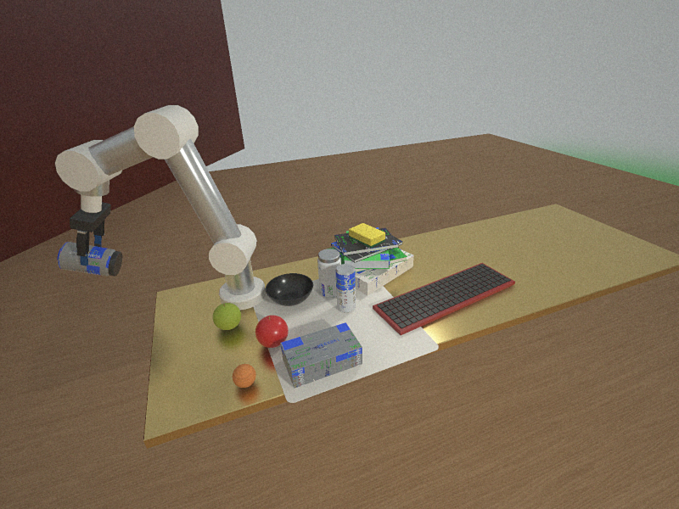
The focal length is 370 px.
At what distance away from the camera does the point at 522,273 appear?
3.840 feet

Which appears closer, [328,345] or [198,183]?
[328,345]

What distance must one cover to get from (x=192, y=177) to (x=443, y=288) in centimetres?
75.4

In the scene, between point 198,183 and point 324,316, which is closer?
point 198,183

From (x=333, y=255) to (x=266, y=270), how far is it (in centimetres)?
31.1

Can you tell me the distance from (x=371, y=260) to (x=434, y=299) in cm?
21.7

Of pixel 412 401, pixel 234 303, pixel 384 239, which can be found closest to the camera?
pixel 234 303

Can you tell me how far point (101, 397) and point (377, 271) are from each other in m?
1.607

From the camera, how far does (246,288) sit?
1055mm

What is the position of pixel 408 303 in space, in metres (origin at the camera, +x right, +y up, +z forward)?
(0.195, -0.138, 1.030)

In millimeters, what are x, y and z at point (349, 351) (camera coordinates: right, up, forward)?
(22, -220, 825)

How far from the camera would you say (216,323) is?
95.3 cm

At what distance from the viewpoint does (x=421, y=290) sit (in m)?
1.084

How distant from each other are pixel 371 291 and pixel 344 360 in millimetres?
309

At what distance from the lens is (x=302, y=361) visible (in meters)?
0.803

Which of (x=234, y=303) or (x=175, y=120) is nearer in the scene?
(x=175, y=120)

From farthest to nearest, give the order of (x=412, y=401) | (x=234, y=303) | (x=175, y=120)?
(x=412, y=401) > (x=234, y=303) > (x=175, y=120)

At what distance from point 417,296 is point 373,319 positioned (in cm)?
15.4

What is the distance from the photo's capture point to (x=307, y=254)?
295.4 centimetres

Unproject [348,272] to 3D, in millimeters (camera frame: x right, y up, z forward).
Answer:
(23, -48, 963)

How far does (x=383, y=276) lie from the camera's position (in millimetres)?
1115

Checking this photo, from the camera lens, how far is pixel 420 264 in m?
1.239

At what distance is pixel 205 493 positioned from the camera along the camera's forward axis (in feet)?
4.608
